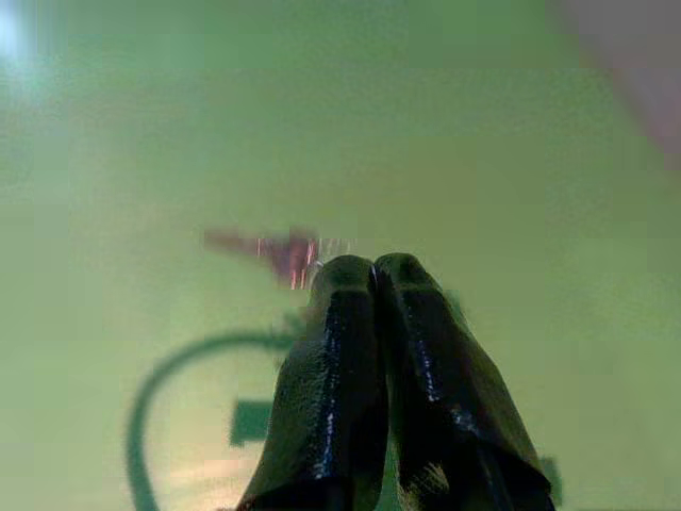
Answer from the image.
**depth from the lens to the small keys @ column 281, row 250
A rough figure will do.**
The small keys @ column 281, row 250 sit about 17 cm away.

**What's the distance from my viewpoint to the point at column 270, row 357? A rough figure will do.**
I'd say 14 cm.

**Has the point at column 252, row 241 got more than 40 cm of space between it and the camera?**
no

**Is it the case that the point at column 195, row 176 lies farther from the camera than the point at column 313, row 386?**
yes

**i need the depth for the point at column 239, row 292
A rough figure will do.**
Around 16 cm.

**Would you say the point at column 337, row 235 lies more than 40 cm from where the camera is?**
no

